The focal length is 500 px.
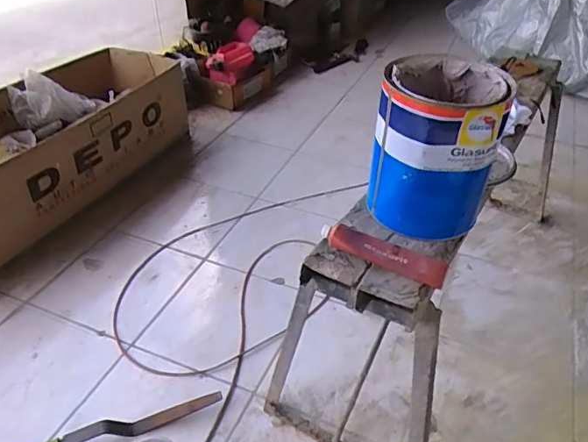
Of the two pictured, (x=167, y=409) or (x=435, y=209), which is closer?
(x=435, y=209)

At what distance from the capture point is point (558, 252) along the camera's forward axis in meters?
1.410

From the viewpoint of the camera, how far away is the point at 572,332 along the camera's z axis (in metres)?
1.178

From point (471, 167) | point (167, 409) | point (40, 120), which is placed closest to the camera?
point (471, 167)

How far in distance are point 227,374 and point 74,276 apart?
608 mm

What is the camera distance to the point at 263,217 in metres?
1.568

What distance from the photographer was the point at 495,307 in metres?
1.245

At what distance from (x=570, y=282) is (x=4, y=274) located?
151.9 centimetres

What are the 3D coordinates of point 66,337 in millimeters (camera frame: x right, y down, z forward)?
(-543, 277, 1208)

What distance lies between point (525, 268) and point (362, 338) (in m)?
0.549

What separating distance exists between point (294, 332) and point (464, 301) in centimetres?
60.1

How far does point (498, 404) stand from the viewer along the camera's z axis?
1038 mm

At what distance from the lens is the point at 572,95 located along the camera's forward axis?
2.174m

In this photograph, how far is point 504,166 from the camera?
0.844 meters

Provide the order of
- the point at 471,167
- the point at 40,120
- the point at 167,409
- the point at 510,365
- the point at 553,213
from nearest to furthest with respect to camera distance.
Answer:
the point at 471,167, the point at 167,409, the point at 510,365, the point at 553,213, the point at 40,120

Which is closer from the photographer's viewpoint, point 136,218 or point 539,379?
point 539,379

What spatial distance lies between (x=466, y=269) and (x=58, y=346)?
1.043m

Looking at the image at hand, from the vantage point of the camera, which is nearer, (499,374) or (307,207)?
(499,374)

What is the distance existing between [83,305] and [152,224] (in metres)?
0.362

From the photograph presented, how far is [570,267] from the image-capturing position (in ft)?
4.456

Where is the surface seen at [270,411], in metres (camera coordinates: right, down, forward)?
(-0.047, 0.382, 1.004)

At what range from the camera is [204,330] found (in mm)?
1200

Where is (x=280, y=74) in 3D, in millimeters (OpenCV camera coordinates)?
(-61, -685, 2342)
